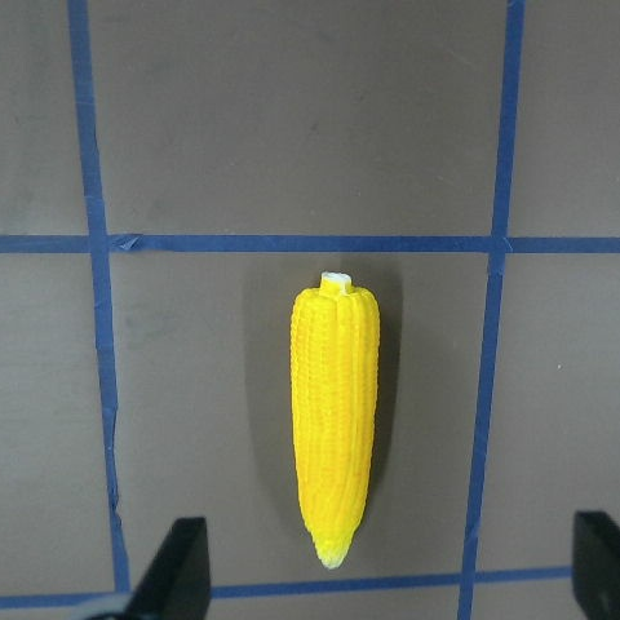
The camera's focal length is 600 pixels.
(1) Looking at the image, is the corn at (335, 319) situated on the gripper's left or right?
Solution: left
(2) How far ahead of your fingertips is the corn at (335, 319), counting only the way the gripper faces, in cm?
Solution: approx. 16.9 cm
